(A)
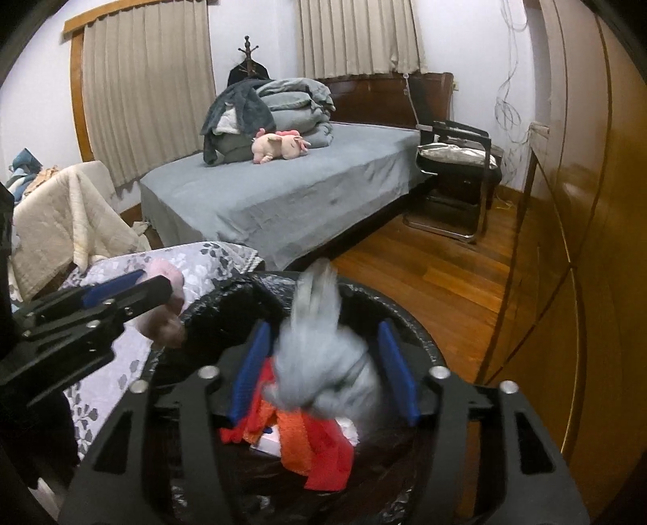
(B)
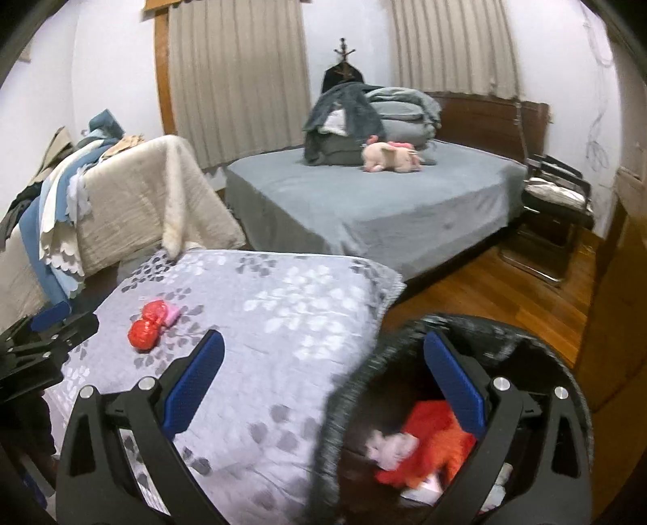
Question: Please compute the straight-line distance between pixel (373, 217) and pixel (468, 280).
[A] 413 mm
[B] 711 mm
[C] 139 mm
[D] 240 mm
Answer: B

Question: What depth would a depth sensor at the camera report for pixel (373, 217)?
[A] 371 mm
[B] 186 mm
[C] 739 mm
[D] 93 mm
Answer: C

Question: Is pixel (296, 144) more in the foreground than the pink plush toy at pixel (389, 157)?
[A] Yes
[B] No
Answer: B

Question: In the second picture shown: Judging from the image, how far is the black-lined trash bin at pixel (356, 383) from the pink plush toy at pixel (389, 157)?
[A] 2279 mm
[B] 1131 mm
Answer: B

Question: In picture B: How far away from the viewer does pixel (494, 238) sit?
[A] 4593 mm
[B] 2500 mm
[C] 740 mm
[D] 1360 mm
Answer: D

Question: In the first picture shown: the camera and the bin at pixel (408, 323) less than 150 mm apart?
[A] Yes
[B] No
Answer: B

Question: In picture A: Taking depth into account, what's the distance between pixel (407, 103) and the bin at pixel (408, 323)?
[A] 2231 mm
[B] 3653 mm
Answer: A

